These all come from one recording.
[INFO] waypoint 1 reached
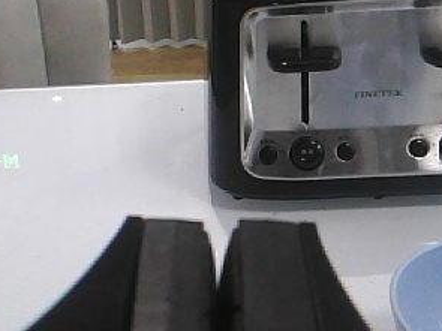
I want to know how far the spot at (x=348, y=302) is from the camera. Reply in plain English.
I'd say 0.096 m.
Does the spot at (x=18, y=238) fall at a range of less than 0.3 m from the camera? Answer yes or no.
no
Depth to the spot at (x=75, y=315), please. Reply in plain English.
It's about 0.089 m away.
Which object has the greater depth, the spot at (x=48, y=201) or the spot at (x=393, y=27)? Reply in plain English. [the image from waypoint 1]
The spot at (x=48, y=201) is deeper.
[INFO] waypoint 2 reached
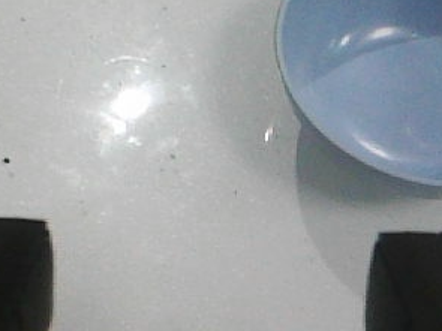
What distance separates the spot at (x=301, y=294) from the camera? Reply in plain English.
0.319 m or so.
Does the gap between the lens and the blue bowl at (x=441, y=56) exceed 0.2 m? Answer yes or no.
yes
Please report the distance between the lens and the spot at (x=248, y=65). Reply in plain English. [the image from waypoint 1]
It's 0.547 m away.
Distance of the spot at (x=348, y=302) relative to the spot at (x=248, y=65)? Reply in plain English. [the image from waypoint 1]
They're about 0.461 m apart.
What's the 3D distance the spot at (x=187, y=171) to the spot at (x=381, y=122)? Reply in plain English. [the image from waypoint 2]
Somewhere around 0.095 m.
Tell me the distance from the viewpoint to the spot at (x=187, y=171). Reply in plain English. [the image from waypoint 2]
Its depth is about 0.344 m.
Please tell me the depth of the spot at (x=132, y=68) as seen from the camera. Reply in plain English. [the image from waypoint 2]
I'd estimate 0.369 m.
